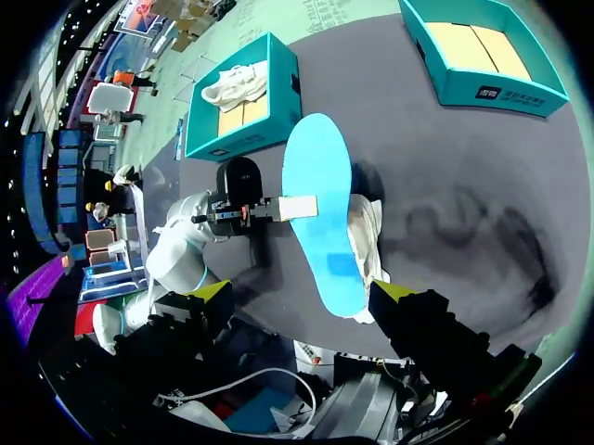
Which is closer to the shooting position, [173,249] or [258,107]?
[173,249]

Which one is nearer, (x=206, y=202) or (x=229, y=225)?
(x=229, y=225)

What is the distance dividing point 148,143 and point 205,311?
199.39 inches

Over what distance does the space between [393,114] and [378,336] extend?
0.541 metres

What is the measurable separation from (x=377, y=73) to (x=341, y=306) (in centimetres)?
50.1

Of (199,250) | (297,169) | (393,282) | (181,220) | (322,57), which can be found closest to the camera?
(297,169)

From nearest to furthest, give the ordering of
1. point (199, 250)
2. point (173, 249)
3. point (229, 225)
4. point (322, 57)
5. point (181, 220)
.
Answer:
point (229, 225) → point (173, 249) → point (181, 220) → point (199, 250) → point (322, 57)

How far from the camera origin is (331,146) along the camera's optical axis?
0.205 m

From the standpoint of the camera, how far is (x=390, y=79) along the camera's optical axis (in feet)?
1.158

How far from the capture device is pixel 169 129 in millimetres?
2656

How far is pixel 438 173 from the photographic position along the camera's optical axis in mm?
328

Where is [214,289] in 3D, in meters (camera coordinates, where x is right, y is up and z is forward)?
(-0.045, -0.040, 0.090)

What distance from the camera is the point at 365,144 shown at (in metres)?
0.405

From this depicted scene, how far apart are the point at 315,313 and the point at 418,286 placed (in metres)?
0.285

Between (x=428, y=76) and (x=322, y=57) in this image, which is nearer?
(x=428, y=76)

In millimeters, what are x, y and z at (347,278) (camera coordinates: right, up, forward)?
(55, -78, 220)

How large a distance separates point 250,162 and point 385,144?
0.288m

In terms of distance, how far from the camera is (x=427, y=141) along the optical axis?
0.333m

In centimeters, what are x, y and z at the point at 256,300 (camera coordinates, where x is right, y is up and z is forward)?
(-15.2, -29.8, 61.0)

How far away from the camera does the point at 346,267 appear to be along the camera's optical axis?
217mm

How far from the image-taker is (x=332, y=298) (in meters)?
0.235

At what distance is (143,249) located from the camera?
13.541ft

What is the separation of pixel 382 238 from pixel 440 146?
0.239 m
